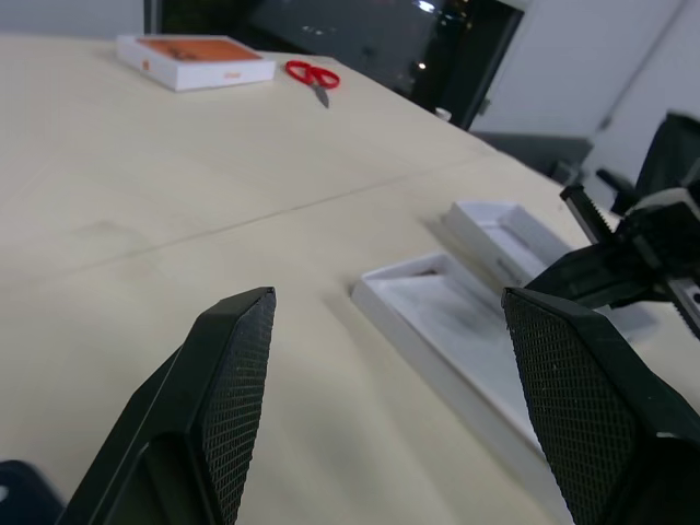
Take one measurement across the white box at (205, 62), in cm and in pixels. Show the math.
Actual size ≈ 19.7 cm
Edges: (126, 62), (275, 62)
Size in pixels = 275 - 126 = 149 px
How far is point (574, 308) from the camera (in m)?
0.081
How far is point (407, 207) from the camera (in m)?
0.422
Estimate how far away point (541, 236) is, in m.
0.421
